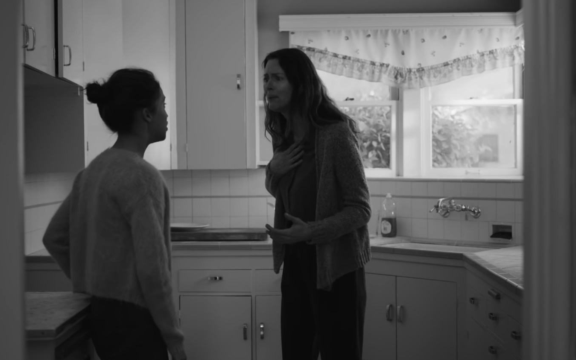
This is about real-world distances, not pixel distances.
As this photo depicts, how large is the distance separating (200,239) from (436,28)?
1.84 metres

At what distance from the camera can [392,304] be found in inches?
106

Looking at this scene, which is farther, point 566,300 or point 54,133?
point 54,133

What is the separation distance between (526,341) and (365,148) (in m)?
2.62

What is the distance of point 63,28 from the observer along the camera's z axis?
1932mm

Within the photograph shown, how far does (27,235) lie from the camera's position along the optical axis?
7.59ft

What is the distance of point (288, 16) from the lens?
335 cm

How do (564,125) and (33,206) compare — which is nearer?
(564,125)

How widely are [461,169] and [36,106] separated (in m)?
2.34

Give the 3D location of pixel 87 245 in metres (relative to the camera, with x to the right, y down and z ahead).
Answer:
(-0.42, 0.14, 1.16)

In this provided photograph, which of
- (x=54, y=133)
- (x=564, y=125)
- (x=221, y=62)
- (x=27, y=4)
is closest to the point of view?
(x=564, y=125)

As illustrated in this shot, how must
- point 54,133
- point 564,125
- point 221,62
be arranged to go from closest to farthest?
point 564,125
point 54,133
point 221,62

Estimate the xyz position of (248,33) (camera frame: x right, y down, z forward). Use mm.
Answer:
(-219, -814, 3123)

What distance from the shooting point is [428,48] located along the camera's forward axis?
10.9 ft

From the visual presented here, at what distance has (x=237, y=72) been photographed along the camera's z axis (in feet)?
10.1

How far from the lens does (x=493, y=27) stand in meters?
3.28

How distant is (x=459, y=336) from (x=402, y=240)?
28.6 inches

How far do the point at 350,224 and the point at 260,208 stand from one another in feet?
6.13

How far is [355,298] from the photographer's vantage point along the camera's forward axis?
5.31ft

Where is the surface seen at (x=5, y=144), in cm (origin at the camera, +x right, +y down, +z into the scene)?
(-44, -5, 86)

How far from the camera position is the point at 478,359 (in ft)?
7.25

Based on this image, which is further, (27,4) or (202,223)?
(202,223)

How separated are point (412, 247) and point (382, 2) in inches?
59.8
